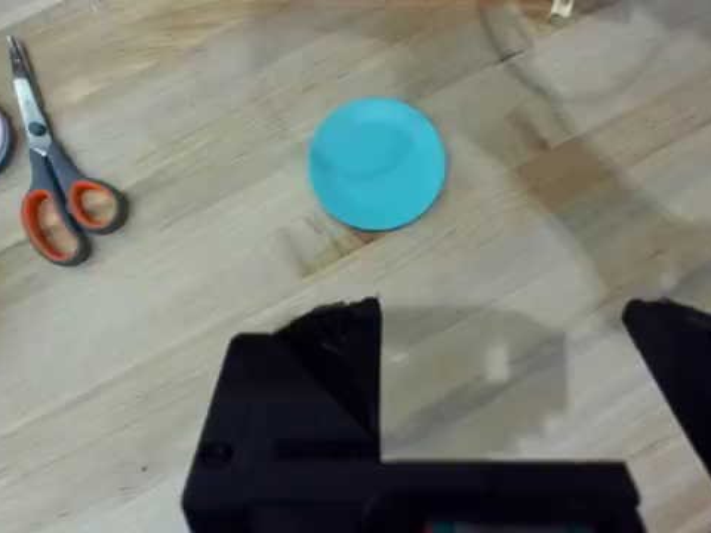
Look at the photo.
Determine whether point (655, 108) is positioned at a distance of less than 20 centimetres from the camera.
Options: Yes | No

No

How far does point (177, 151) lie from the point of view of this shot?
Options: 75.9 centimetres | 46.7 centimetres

46.7 centimetres

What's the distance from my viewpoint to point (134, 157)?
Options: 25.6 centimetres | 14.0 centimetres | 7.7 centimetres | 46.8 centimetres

46.8 centimetres

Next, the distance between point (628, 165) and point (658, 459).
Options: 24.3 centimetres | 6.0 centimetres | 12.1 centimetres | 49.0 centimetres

24.3 centimetres

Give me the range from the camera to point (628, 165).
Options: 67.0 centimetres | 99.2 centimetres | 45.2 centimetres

45.2 centimetres

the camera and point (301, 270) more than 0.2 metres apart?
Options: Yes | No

Yes

